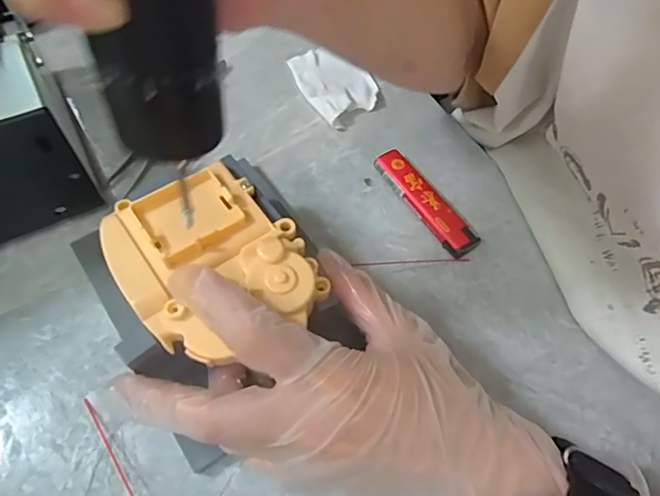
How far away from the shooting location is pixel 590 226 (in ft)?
0.922

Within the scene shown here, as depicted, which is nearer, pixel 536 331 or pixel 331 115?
pixel 536 331

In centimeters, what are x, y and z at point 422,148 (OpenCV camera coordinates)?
(6.1, -6.6, 32.5)

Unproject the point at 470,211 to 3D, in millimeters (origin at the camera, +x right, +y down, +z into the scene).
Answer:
(86, -22, 300)

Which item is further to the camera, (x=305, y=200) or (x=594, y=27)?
(x=305, y=200)

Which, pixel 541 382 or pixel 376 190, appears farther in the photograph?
pixel 376 190

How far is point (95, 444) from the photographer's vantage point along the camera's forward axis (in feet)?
0.744

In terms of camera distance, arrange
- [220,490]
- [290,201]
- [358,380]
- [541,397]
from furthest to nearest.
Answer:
1. [290,201]
2. [541,397]
3. [220,490]
4. [358,380]

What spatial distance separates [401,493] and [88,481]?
0.454 feet

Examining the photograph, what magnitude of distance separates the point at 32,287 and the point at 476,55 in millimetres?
265

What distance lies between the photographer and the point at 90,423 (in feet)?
0.760

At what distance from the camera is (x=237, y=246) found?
216 millimetres

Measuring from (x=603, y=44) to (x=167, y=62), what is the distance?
17.2 cm

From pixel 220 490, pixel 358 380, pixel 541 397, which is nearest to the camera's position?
pixel 358 380

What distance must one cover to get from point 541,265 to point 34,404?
0.902 feet

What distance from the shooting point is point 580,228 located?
28.3cm

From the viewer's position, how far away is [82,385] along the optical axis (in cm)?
23.9

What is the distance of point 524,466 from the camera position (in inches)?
7.30

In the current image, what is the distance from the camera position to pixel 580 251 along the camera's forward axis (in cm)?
27.6

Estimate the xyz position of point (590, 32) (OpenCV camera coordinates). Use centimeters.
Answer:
(10.7, -8.8, 20.2)

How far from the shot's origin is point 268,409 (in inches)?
7.23
